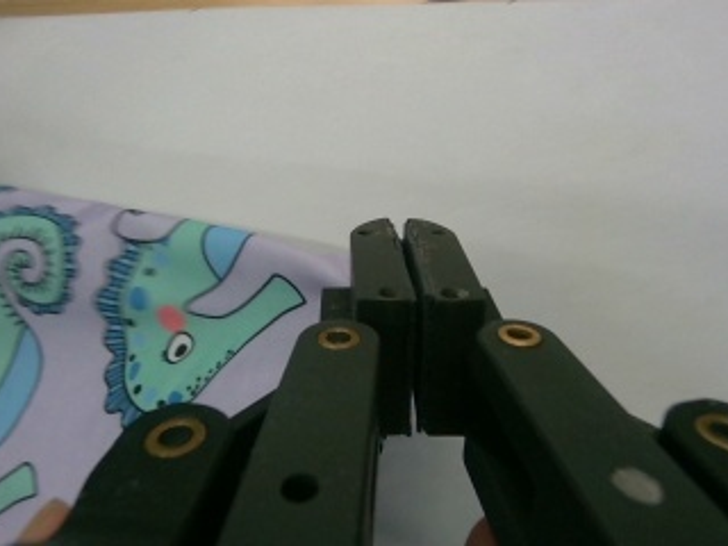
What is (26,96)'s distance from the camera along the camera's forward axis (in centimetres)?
30.2

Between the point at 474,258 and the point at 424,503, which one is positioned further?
the point at 474,258

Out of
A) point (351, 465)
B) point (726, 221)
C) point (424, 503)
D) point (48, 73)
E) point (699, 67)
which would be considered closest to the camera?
point (351, 465)

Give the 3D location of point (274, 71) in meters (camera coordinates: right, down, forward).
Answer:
(-0.046, -0.104, 0.255)

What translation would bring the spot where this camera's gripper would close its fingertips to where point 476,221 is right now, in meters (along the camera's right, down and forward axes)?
(0.029, -0.024, 0.055)

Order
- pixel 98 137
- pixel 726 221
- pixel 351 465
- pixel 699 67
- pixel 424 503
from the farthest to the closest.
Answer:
1. pixel 98 137
2. pixel 699 67
3. pixel 726 221
4. pixel 424 503
5. pixel 351 465

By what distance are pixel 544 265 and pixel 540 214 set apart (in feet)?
0.067

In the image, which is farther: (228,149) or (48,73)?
(48,73)

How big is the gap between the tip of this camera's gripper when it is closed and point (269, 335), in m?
0.049

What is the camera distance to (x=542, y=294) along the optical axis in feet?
0.485

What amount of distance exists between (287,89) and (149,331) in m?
0.139

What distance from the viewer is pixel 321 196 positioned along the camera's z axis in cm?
19.3

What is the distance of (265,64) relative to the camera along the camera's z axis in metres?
0.261

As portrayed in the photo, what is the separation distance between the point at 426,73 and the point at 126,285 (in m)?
0.156

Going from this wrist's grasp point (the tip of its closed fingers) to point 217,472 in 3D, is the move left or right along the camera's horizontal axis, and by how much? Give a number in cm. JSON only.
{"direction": "left", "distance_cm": 2.5}

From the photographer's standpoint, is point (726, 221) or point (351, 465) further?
point (726, 221)

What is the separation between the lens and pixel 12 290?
0.599 feet

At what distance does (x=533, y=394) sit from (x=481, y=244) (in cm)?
10.5

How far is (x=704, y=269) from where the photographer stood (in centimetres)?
14.1

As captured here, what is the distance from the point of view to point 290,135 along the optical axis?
0.725 feet

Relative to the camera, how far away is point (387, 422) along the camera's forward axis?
0.083 metres

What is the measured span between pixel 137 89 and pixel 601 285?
0.850 ft

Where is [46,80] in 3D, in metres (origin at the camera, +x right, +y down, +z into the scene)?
(-0.199, -0.121, 0.308)

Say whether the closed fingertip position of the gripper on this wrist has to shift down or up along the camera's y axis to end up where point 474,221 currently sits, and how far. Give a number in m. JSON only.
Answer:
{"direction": "up", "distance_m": 0.024}

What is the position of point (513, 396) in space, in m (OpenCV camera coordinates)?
(0.019, 0.016, 0.062)

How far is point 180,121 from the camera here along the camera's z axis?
0.810 feet

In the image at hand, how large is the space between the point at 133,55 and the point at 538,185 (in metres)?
0.261
